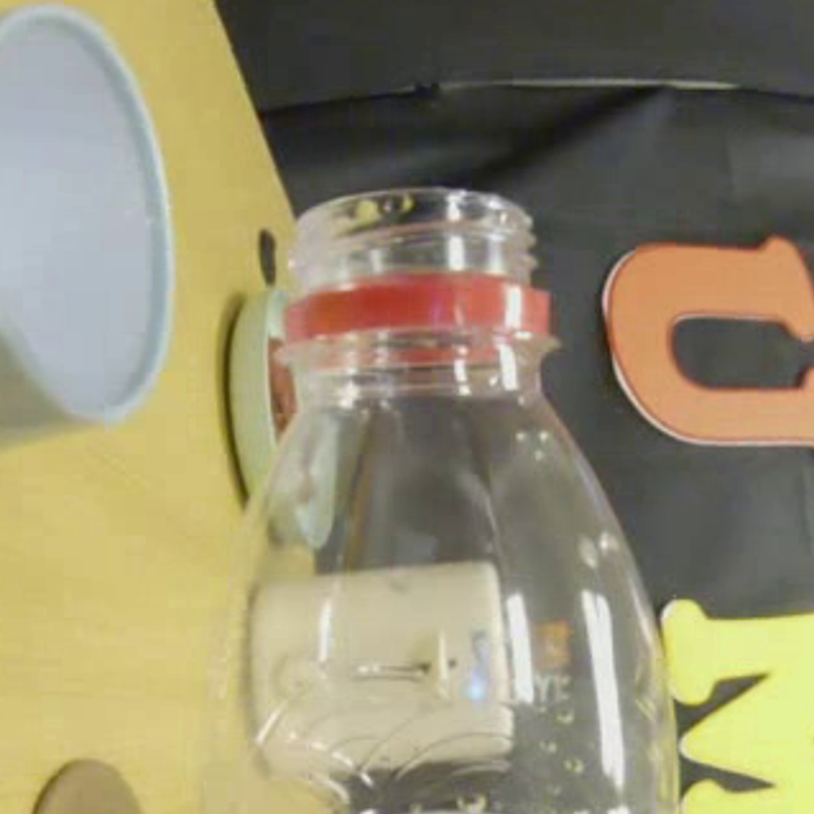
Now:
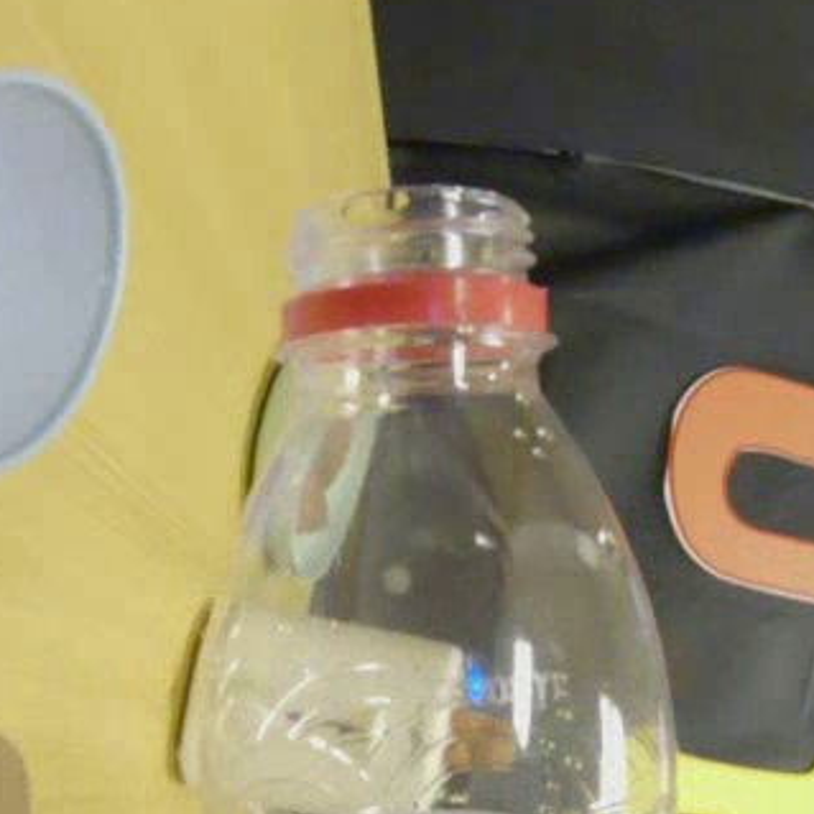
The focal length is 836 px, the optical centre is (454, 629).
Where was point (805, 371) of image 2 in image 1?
[712, 234]
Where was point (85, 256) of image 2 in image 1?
[131, 196]
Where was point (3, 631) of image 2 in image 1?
[70, 650]
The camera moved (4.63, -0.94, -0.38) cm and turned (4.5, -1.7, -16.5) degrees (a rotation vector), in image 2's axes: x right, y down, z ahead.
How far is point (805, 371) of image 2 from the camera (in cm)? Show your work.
Same point in image 1: (712, 234)
Lens distortion: too large to triangulate
Depth: about 93.2 cm
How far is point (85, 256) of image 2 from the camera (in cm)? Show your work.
Same point in image 1: (131, 196)
Lens distortion: too large to triangulate
Depth: about 14.4 cm
